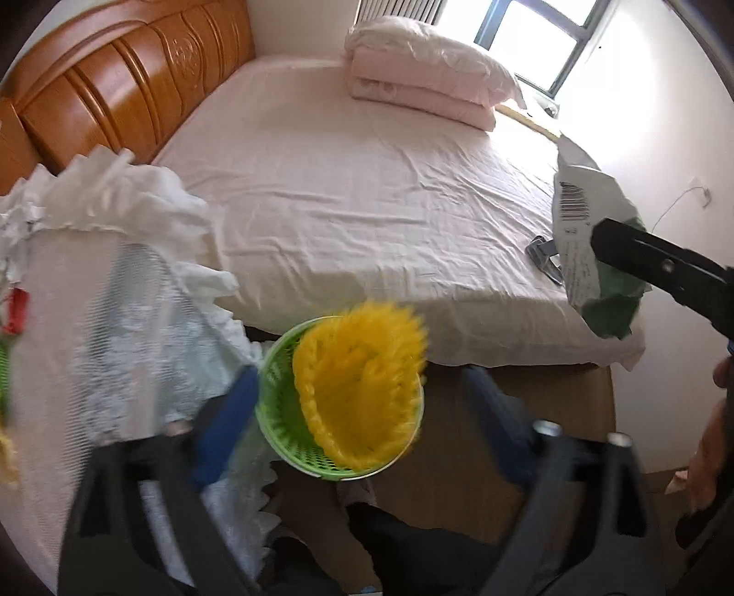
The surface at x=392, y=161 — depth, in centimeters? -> About 75.3 cm.
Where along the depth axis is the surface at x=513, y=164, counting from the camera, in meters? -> About 0.931 m.
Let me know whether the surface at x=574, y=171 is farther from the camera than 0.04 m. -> Yes.
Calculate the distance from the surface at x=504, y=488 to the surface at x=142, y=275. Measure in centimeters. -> About 129.4 cm.
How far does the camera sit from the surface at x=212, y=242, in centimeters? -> About 52.0 cm.
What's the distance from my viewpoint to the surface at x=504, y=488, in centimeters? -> About 85.6 cm.
